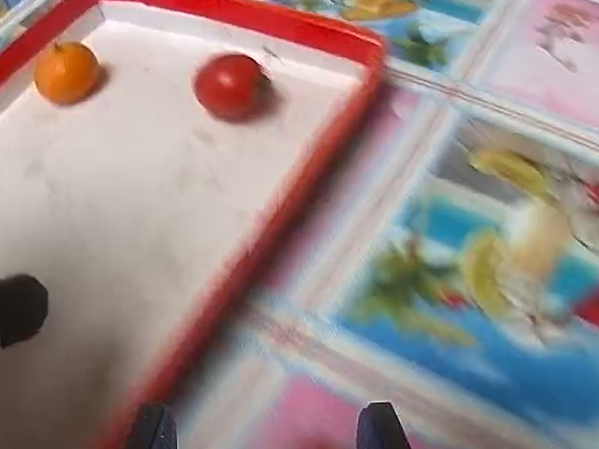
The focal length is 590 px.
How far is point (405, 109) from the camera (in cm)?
26.2
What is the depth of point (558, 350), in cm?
18.7
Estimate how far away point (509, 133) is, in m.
0.245
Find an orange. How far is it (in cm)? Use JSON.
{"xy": [65, 75], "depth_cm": 28.0}
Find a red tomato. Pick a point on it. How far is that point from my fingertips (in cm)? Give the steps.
Where the fingertips would meet: pixel (263, 426), depth ≈ 12.9 cm
Red tomato: pixel (229, 84), depth ≈ 24.9 cm
Forward = object depth − fingertip depth = 24.9 − 12.9 = 12.0 cm
Right of the fingertips ≈ -1.4 cm
Down from the fingertips ≈ -11.6 cm
Straight-line distance = √(forward² + right² + down²) = √(12.0² + (-1.4)² + (-11.6)²) = 16.7 cm
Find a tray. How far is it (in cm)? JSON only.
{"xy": [145, 208], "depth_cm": 24.7}
